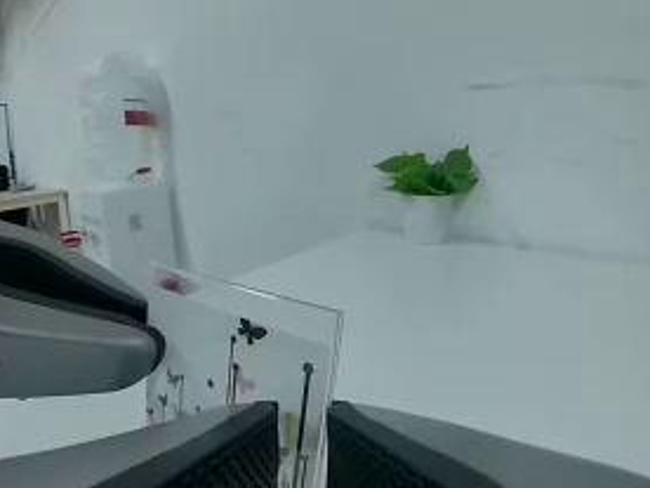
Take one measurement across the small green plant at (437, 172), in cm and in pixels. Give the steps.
Physical span: about 17.0 cm
Edge pixels: (388, 178), (477, 169)
Apparent span = sqrt((477 - 388)^2 + (178 - 169)^2) = 89 px
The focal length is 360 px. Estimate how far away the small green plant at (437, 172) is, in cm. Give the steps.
Distance = focal length * physical span / apparent span = 360 * 17.0 / 89 = 68.8 cm
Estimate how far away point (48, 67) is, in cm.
209.7
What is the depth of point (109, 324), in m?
0.128
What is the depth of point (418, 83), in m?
0.690
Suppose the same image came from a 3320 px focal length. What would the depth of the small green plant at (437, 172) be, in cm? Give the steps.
Distance = focal length * physical span / apparent span = 3320 * 17.0 / 89 = 634.2 cm
